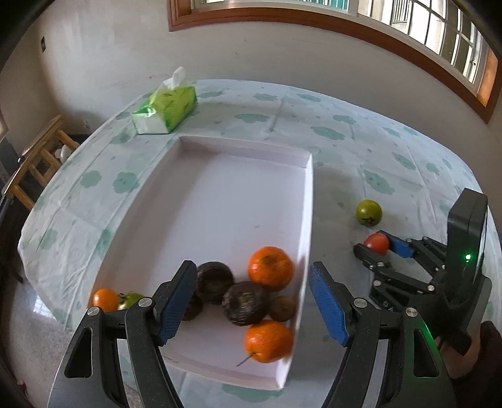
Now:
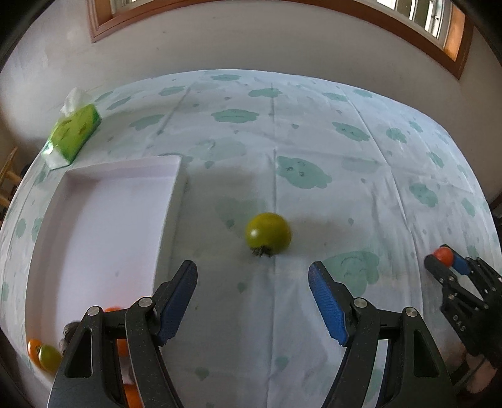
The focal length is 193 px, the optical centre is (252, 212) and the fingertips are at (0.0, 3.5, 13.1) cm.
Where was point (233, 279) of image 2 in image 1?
[347, 238]
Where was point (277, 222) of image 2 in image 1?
[377, 205]
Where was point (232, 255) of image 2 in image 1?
[345, 224]
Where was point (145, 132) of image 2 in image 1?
[256, 126]
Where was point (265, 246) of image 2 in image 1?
[372, 217]
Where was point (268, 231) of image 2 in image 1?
[372, 209]
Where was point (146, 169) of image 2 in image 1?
[276, 155]
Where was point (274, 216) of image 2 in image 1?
[374, 202]
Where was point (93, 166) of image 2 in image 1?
[220, 139]
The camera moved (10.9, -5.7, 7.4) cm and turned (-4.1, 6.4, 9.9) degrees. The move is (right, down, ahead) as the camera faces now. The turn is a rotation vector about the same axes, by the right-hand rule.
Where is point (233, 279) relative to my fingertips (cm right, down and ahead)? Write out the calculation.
Same point in image 1: (347, 238)
Lens distortion: too large to triangulate
Depth by eye ~ 15.3 cm
Right of the camera ~ -1.5 cm
Down from the camera ~ 5.5 cm
From the fingertips = (right, down, depth) - fingertips = (-1.5, 5.5, 15.3) - (0.0, 3.5, 13.1) = (-1.5, 2.0, 2.2) cm
Between the fingers? no
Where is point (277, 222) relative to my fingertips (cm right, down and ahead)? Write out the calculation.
Same point in image 1: (377, 205)
Lens distortion: too large to triangulate
Depth by eye ~ 14.6 cm
Right of the camera = (x - centre x) * depth / focal length = (277 - 252) * 14.6 / 193 = 1.9 cm
Down from the camera = (y - centre y) * depth / focal length = (222 - 212) * 14.6 / 193 = 0.8 cm
From the fingertips = (right, down, depth) - fingertips = (1.9, 0.8, 14.6) - (0.0, 3.5, 13.1) = (1.9, -2.7, 1.5) cm
Between the fingers? no
